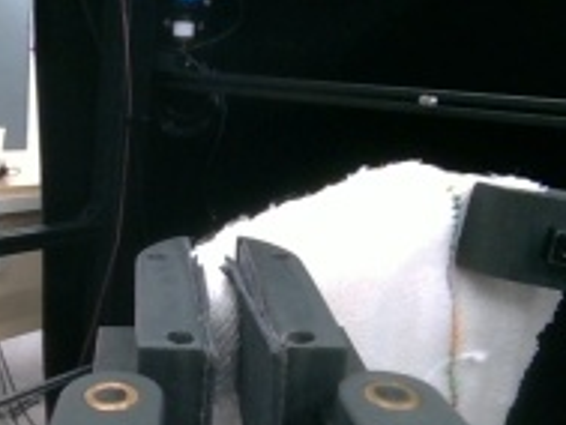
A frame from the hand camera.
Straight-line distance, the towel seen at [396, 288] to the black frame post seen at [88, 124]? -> 1.25m
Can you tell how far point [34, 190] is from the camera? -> 1.56m
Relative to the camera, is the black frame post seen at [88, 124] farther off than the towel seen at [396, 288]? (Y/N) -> Y
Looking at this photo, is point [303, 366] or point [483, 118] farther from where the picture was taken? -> point [483, 118]
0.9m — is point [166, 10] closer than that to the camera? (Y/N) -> N
